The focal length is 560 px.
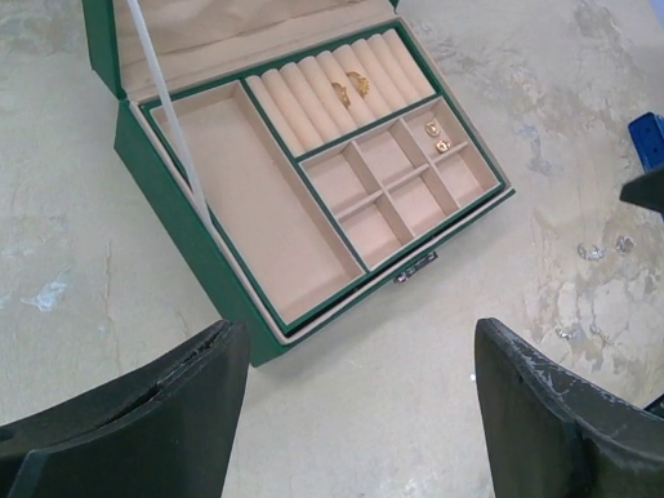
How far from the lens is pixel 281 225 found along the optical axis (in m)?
0.35

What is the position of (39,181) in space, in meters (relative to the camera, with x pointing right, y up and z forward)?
(-0.175, 0.041, 0.350)

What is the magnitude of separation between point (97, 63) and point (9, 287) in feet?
0.44

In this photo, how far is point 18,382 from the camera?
0.32m

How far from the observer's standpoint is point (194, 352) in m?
0.12

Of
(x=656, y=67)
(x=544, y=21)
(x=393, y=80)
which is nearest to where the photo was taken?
(x=393, y=80)

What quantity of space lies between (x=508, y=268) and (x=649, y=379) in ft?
0.60

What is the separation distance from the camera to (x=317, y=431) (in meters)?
0.37

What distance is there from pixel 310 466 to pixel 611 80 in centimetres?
54.7

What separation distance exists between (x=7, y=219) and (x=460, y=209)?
0.28 meters

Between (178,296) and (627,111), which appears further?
(627,111)

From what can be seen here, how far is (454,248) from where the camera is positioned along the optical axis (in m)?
0.45

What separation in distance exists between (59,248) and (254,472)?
17.7cm

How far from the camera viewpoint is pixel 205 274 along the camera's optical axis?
34.9 centimetres

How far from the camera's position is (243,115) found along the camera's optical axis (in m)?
0.36

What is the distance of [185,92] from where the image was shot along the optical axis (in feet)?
1.11

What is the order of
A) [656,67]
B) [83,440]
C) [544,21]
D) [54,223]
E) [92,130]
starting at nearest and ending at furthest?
[83,440] → [54,223] → [92,130] → [544,21] → [656,67]

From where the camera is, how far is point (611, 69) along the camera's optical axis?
625 millimetres

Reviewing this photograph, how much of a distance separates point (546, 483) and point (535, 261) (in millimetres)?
431

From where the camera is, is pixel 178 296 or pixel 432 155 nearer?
pixel 178 296

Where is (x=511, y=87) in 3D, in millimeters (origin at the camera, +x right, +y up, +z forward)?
(182, 164, 544)

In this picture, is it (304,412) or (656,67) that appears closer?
(304,412)

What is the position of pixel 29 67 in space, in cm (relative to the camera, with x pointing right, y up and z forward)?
(-19.2, 11.5, 36.8)
